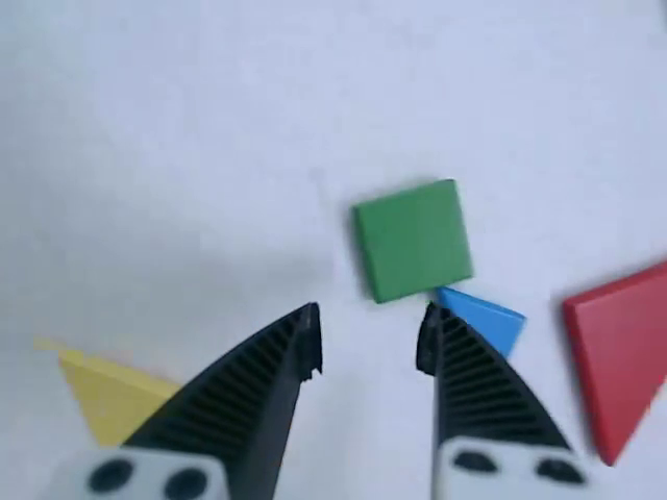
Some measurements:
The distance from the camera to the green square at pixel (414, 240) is 16.0cm.
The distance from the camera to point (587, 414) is 18.4cm.
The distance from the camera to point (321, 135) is 16.1cm.
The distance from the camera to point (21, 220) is 15.2cm.
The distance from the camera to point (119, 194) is 15.5cm.
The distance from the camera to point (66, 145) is 15.2cm.
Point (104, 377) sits 15.7cm from the camera.
